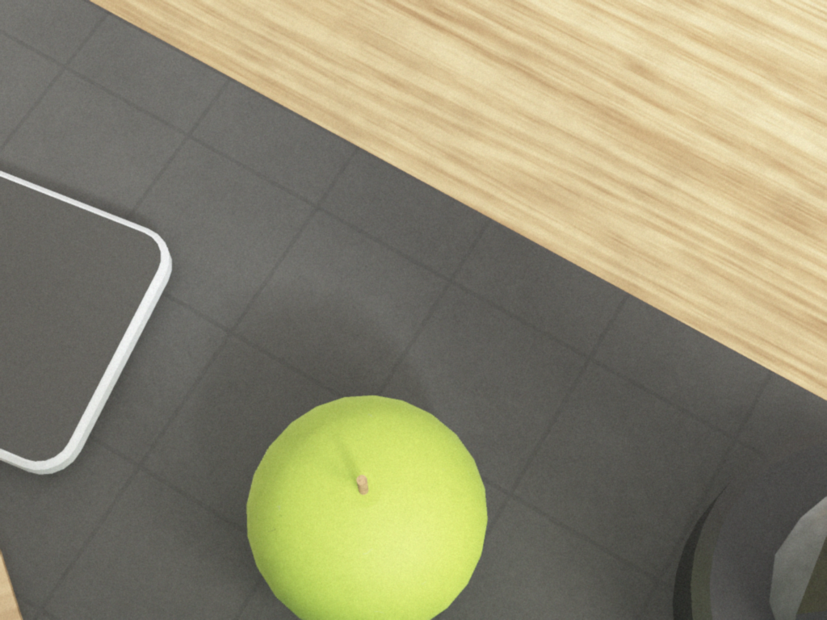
Can you see whether point (471, 77) or point (574, 299) is farther from the camera? -> point (471, 77)
Depth of point (188, 361) from the viewer? -> ~41.2 cm
Point (715, 536) is how far from the camera? -> ~35.9 cm
Please tell me whether point (715, 20) or point (379, 437) is farther from the camera. -> point (715, 20)
